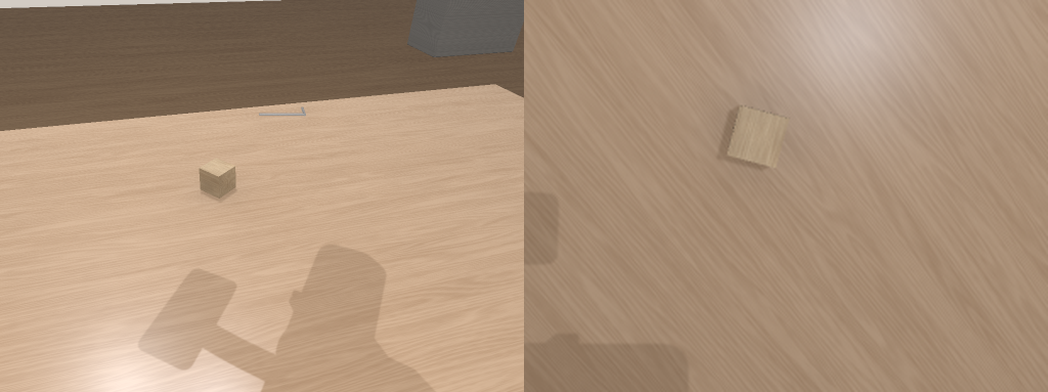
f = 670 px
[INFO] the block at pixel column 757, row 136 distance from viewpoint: 421 mm
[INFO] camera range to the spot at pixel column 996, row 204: 472 mm
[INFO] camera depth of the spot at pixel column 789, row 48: 447 mm
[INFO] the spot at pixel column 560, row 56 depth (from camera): 436 mm
